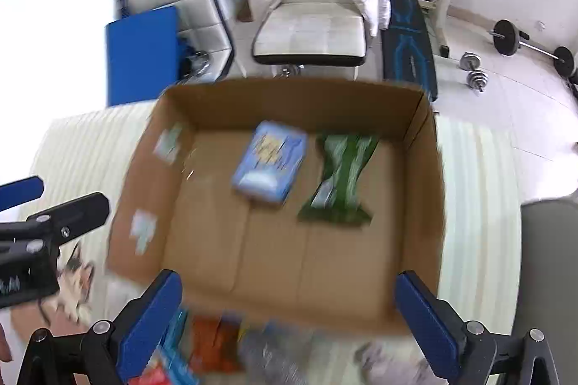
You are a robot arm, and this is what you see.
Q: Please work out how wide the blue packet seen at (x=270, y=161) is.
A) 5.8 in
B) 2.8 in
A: B) 2.8 in
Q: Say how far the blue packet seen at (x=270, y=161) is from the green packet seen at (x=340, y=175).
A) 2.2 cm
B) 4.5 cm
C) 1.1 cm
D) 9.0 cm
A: D) 9.0 cm
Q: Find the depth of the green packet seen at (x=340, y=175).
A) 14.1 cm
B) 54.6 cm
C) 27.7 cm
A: C) 27.7 cm
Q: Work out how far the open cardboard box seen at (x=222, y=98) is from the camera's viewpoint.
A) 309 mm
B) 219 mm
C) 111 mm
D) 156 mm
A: A) 309 mm
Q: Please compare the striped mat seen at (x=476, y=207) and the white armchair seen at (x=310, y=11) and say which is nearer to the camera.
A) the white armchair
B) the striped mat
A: B) the striped mat
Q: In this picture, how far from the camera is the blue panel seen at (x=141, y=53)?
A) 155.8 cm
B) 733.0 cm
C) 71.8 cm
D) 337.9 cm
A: C) 71.8 cm
